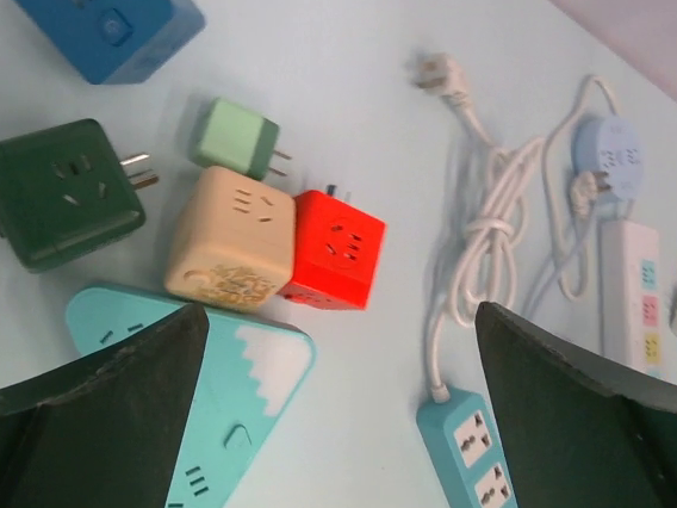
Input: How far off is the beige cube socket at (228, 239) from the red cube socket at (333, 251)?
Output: 2.5 inches
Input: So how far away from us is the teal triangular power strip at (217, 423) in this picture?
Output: 9.9 inches
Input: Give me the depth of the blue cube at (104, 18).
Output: 8.6 inches
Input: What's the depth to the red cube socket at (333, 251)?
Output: 11.0 inches
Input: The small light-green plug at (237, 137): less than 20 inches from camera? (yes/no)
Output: yes
